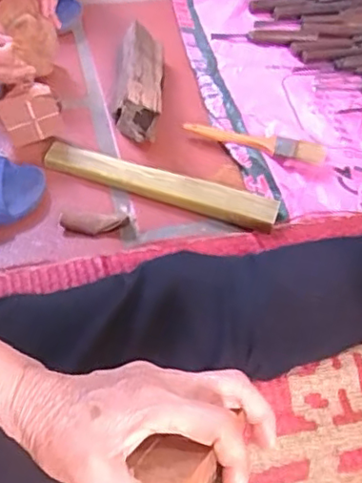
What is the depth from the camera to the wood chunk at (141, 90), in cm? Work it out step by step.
Edge pixels: (144, 26), (133, 141)
Real size parallel to the image plane ≈ 15.6 cm
Size in pixels = sqrt((144 - 133)^2 + (141 - 26)^2) = 116 px
Focal length ≈ 600 px
Distance from the camera = focal length * real size / size in pixels = 600 * 15.6 / 116 = 80.7 cm
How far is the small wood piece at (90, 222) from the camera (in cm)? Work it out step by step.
Edge pixels: (59, 220), (129, 223)
Real size parallel to the image plane ≈ 7.8 cm
Size in pixels = sqrt((129 - 59)^2 + (223 - 220)^2) = 70 px
Distance from the camera = focal length * real size / size in pixels = 600 * 7.8 / 70 = 66.9 cm
